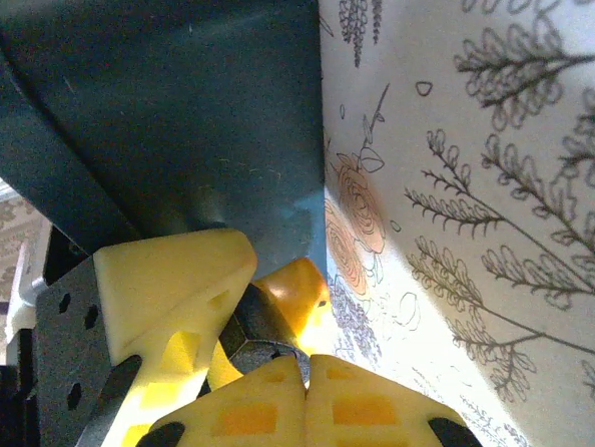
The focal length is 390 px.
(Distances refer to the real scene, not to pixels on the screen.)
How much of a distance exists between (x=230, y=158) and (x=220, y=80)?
2.3cm

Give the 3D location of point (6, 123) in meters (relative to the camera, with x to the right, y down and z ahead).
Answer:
(-0.056, -0.019, 0.075)

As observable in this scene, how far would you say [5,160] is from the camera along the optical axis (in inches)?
3.13

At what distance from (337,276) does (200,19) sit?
122 millimetres

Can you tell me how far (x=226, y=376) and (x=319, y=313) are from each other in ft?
0.110

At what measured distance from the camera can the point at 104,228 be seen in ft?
0.339

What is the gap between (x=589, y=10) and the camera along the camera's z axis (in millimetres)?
33

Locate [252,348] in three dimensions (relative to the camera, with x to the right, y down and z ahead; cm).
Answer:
(-1.1, 3.1, 9.6)

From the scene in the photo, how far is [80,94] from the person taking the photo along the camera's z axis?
0.076m

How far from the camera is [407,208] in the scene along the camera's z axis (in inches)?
3.19

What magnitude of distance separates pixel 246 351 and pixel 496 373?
5.5 centimetres

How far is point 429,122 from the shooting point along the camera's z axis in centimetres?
6.2

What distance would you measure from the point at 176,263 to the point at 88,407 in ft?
0.118

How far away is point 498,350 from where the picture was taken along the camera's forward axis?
68 mm

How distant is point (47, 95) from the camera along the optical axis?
0.074 meters

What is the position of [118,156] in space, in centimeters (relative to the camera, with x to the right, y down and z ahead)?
(-4.1, -1.5, 9.0)

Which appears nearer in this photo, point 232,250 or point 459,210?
point 459,210

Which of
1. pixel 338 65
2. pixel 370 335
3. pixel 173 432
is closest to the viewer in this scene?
pixel 173 432

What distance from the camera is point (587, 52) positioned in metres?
0.034

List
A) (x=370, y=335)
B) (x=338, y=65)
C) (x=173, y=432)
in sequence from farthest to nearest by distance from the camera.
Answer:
(x=370, y=335) > (x=338, y=65) > (x=173, y=432)

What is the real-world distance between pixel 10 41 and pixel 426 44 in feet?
0.229

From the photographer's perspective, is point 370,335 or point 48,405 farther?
point 370,335
